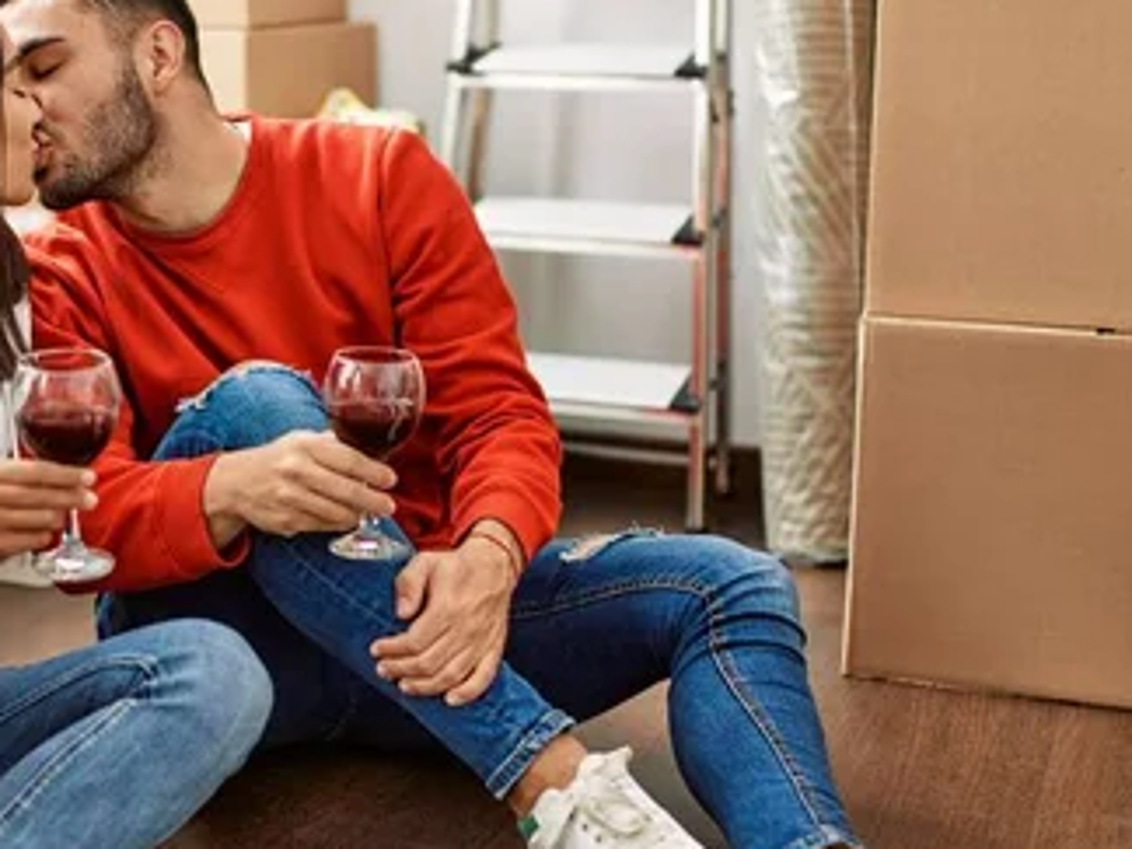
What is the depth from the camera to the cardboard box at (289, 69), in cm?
363.3
